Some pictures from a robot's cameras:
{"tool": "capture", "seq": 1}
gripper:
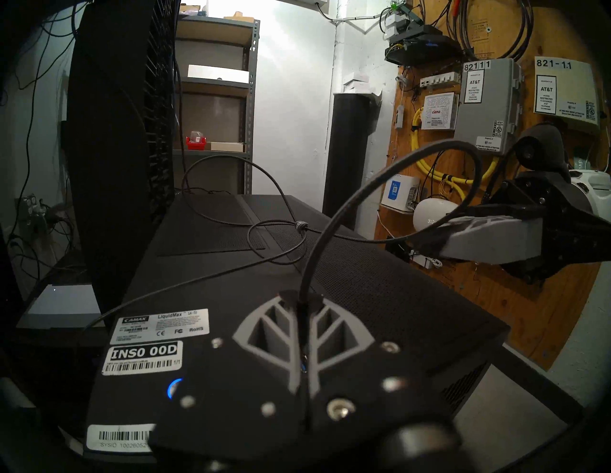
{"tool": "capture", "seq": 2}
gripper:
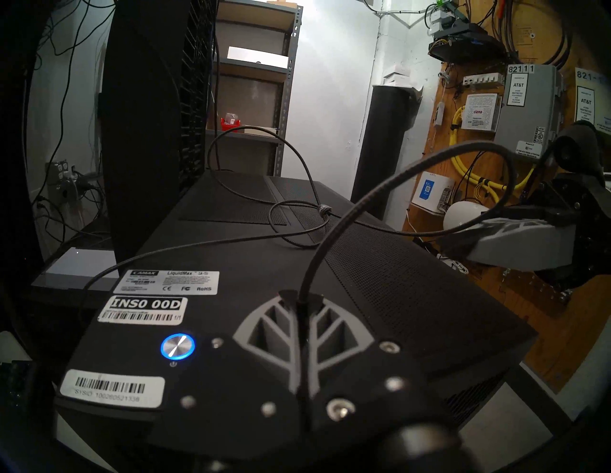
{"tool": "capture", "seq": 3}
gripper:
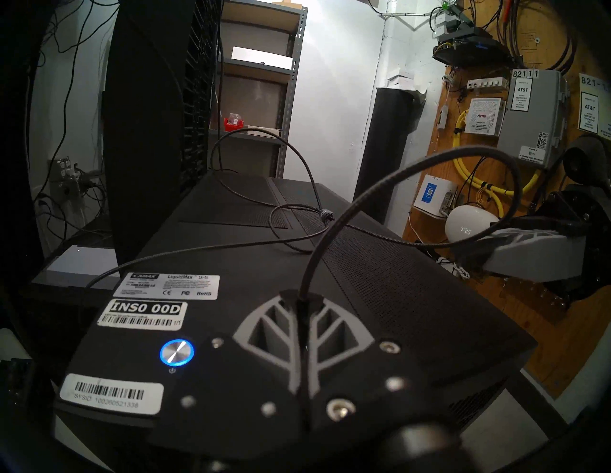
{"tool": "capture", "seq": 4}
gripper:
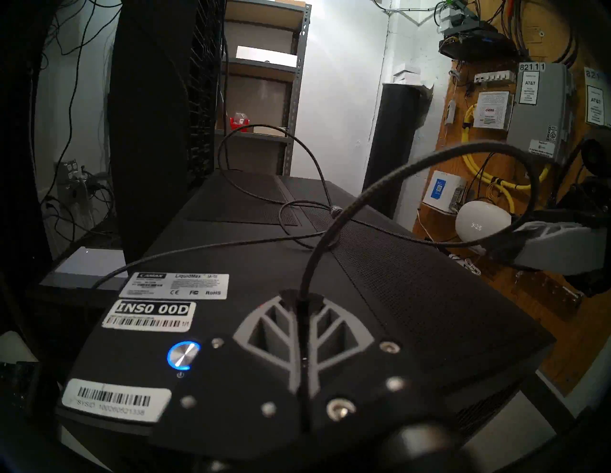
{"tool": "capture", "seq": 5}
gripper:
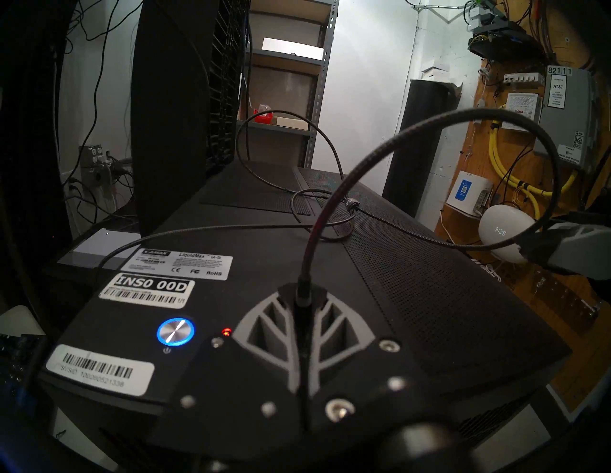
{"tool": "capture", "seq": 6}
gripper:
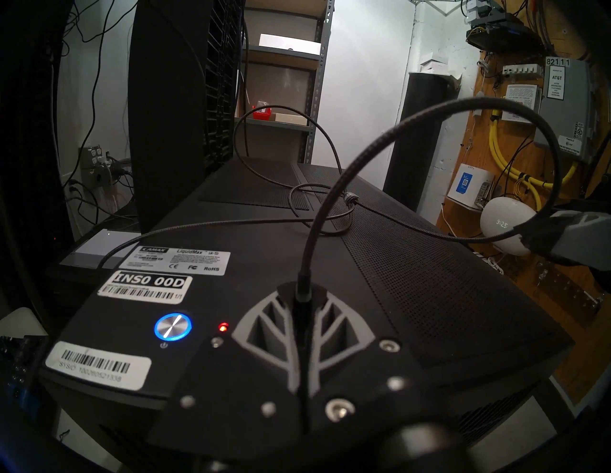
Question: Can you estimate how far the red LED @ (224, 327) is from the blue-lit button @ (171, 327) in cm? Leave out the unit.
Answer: 2.5

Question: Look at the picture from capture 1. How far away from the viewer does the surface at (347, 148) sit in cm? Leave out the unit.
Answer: 160.4

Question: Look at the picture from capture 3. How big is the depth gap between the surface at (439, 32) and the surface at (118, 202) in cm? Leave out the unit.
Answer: 71.9

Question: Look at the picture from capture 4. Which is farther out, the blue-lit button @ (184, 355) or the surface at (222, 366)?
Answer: blue-lit button @ (184, 355)

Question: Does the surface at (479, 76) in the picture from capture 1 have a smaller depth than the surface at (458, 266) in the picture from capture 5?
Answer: No

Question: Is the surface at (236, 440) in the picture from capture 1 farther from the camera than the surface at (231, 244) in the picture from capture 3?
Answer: No

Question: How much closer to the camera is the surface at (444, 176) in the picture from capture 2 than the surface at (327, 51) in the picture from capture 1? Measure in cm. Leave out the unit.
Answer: 36.6

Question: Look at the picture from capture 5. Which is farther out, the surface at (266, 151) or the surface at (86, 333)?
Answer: surface at (266, 151)

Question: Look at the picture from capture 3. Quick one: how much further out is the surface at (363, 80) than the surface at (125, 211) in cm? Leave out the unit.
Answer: 117.1

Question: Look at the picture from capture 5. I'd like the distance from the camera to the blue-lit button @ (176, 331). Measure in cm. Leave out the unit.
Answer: 10.6

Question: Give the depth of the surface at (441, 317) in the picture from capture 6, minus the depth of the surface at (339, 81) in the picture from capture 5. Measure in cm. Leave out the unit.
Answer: -132.9

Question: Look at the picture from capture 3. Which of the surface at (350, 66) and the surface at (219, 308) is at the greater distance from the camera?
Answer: surface at (350, 66)

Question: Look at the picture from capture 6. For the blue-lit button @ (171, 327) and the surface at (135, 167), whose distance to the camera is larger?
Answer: surface at (135, 167)

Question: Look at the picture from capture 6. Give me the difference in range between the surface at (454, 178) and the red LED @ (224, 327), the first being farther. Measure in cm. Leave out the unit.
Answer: 117.4

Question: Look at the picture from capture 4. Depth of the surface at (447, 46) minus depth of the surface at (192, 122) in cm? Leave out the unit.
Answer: 48.1

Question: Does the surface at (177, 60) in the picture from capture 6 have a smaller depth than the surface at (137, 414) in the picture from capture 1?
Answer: No

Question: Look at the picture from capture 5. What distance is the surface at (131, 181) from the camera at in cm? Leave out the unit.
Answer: 132.8

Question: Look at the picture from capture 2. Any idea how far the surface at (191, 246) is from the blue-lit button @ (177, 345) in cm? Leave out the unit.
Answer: 11.6

